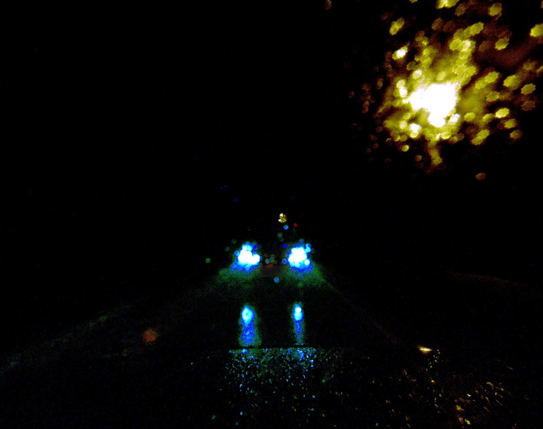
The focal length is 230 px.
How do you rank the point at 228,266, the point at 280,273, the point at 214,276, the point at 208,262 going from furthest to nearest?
1. the point at 208,262
2. the point at 228,266
3. the point at 214,276
4. the point at 280,273

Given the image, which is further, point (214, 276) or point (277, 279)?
point (214, 276)

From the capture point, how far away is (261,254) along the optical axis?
634 centimetres

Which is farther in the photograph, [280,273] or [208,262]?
[208,262]

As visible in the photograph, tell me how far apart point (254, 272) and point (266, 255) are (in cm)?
61

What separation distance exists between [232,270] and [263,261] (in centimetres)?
406

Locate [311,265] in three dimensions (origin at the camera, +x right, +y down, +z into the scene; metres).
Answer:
(1.94, 2.44, 10.73)

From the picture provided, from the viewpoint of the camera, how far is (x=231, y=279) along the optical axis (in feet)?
25.9

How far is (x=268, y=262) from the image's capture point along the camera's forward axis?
19.4ft

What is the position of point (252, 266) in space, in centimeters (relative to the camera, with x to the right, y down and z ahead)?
(-51, 140, 596)

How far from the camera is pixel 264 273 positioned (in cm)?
592

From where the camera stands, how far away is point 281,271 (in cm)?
588

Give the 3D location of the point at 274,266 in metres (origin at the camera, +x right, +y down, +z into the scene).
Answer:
(0.09, 1.41, 6.05)

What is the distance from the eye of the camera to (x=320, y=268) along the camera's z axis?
9.60 metres

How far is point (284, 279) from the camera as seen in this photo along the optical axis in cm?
596

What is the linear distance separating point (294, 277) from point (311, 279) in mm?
1744

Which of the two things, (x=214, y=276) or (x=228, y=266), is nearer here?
(x=214, y=276)

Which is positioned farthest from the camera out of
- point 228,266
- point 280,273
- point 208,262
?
point 208,262

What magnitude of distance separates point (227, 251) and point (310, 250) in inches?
271

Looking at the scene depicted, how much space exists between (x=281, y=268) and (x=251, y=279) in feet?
2.95

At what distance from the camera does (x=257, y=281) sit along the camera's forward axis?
19.2ft

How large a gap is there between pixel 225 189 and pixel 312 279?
36856 mm

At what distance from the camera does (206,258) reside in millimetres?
13382
